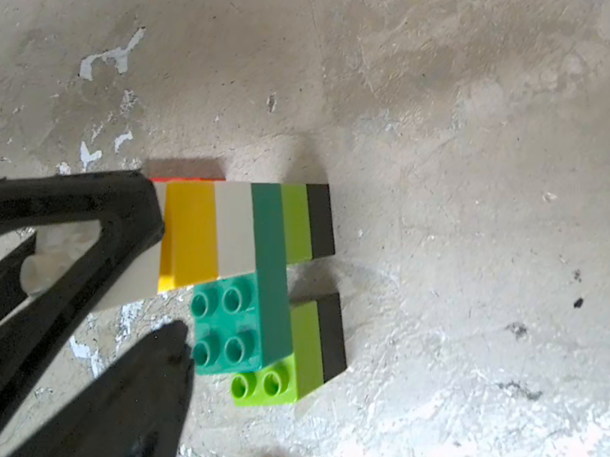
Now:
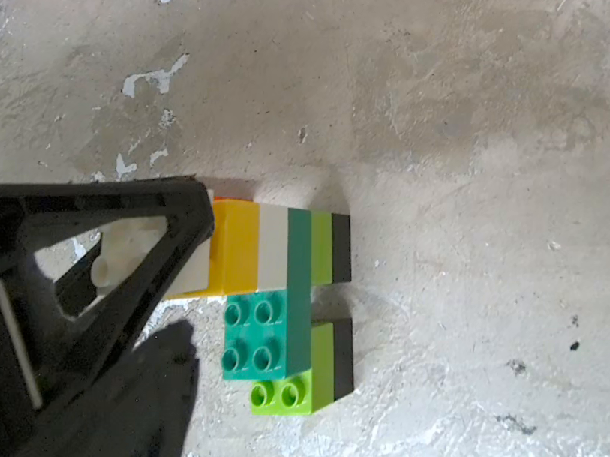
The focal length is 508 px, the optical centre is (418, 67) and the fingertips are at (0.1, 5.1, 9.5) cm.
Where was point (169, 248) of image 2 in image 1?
[98, 259]
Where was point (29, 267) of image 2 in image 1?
out of view
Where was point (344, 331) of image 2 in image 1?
[331, 307]
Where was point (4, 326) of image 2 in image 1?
out of view
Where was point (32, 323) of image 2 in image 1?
out of view
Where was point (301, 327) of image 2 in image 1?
[279, 310]
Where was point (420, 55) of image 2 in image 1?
[391, 3]
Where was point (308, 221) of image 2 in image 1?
[279, 197]
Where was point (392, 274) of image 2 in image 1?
[377, 242]
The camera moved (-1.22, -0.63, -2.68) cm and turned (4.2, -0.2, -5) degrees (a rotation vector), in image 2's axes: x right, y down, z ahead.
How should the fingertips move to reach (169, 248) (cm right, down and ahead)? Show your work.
Match in image 1: (98, 259)
Lens distortion: small
Without the rotation = (98, 259) rotated by (-4.2, 0.2, 5) degrees = (74, 273)
Shift in x = 74 − 169 = -95 px
Pixels from centre = 74 − 418 = -344 px
Depth = (focal length × move right − pixels from centre × move ahead) / shift = (508 × (-1.22) − (-344) × (-2.68)) / (-95) = (-619.76 − 921.92) / (-95) = -1541.68 / (-95) = 16.2 cm
Right of the camera ≈ -8.0 cm
Down from the camera ≈ 5.4 cm
Offset = (right, down, depth) − fingertips = (-8.0, 5.4, 16.2) − (0.1, 5.1, 9.5) = (-8.1, 0.3, 6.7) cm
If I closed now, would that point be between the fingertips? no
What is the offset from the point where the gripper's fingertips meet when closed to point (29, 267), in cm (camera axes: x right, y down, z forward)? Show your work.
Match in image 1: out of view, so can't triangulate
Estimated depth ≈ 11.8 cm
Right of the camera ≈ -9.1 cm
Down from the camera ≈ 4.4 cm
Offset = (right, down, depth) − fingertips = (-9.1, 4.4, 11.8) − (0.1, 5.1, 9.5) = (-9.2, -0.7, 2.3) cm
If I closed now, would that point be between the fingertips? no
